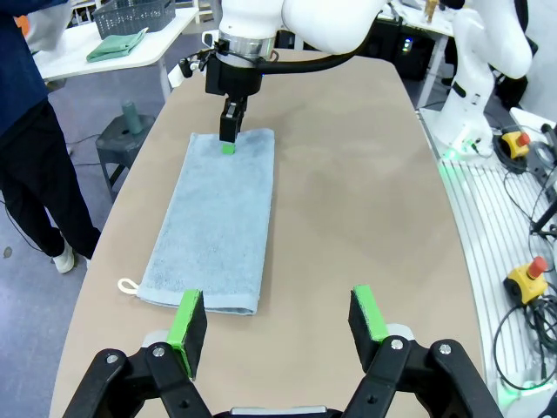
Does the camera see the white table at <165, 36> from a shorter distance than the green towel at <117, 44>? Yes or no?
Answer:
No
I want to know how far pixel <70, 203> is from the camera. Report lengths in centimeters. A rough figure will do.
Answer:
About 97 centimeters
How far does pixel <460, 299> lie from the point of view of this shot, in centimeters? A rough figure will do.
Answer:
About 41 centimeters
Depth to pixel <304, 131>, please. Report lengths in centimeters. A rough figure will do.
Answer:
About 62 centimeters
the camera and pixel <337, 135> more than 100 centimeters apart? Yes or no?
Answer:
No
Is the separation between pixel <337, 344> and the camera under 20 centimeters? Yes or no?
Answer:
No
